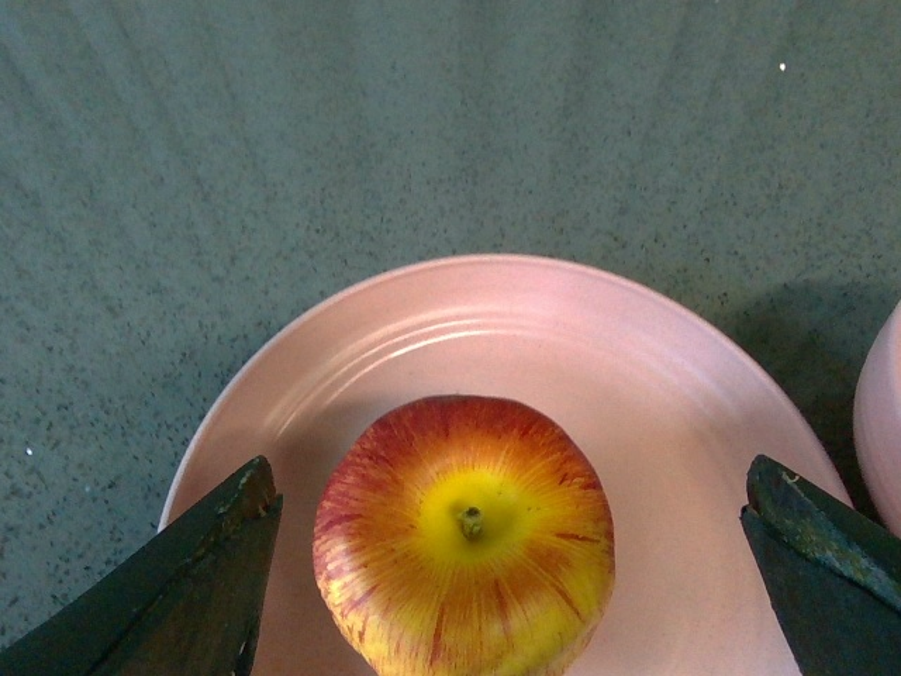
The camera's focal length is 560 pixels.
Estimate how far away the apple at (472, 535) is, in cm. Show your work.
True size ≈ 6.6 cm
Opposite edges: (314, 535), (613, 535)
Apparent size = 613 − 314 = 299 px
Depth = focal length × true size / apparent size = 560 × 6.6 / 299 = 12.4 cm
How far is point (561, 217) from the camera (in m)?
0.272
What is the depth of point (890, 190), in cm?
28.2
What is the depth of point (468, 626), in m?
0.106
